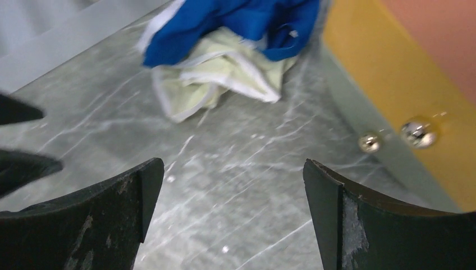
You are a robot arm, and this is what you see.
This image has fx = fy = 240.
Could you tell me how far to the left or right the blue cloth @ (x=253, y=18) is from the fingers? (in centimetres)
1.7 centimetres right
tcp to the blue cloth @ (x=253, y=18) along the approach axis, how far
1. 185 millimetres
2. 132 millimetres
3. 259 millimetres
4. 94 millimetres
1. 185 millimetres
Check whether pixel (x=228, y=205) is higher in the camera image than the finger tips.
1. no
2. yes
1. no
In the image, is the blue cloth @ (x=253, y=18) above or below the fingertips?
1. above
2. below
1. above
